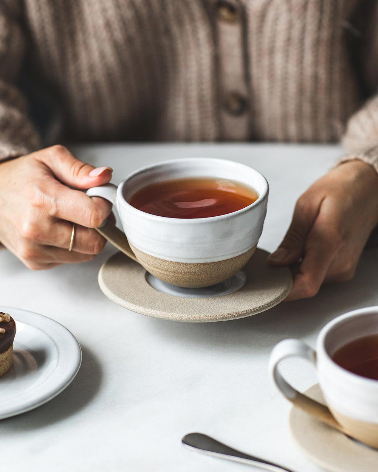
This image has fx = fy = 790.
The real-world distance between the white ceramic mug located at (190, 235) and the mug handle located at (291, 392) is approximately 13 centimetres.
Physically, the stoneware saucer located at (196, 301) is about 14 centimetres in length.
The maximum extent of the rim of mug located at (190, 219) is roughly 11 centimetres.
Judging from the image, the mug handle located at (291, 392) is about 6 centimetres long.
